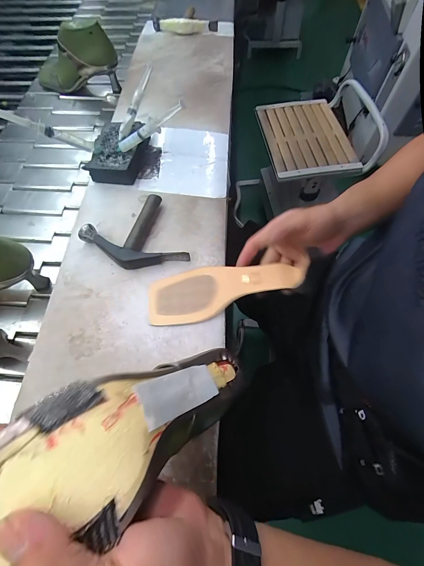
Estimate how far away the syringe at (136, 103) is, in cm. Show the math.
Edges: (149, 65), (121, 140)
Physical size ≈ 14.5 cm
Size in the image = √((149 - 121)² + (140 - 65)²) = 80 px
Focal length ≈ 270 px
Distance = focal length · physical size / size in the image = 270 · 14.5 / 80 = 48.9 cm
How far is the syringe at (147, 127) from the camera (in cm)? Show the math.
Edges: (118, 150), (182, 103)
Physical size ≈ 12.8 cm
Size in the image = √((182 - 118)² + (150 - 103)²) = 79 px
Distance = focal length · physical size / size in the image = 270 · 12.8 / 79 = 43.7 cm
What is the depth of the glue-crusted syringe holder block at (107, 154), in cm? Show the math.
Edges: (119, 123), (93, 181)
Physical size ≈ 11.6 cm
Size in the image = √((119 - 93)² + (181 - 123)²) = 64 px
Distance = focal length · physical size / size in the image = 270 · 11.6 / 64 = 48.9 cm
